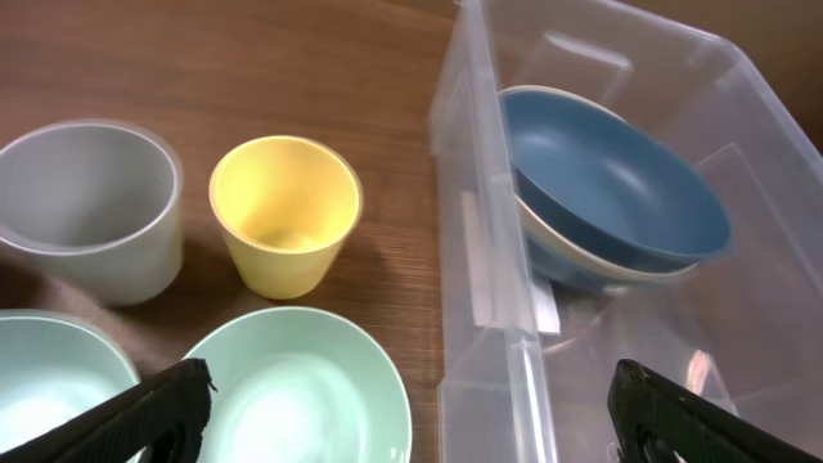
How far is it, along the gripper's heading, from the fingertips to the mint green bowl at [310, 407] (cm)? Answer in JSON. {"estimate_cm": 10.4}
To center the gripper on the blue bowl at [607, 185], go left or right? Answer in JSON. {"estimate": "right"}
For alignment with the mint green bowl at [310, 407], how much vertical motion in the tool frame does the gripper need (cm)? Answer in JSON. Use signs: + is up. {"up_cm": -12.7}
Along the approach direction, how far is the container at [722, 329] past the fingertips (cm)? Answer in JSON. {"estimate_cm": 21.1}
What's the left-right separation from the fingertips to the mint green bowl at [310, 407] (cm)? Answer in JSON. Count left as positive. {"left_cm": 6.0}
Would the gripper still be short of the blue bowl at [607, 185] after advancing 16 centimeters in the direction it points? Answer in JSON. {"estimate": true}
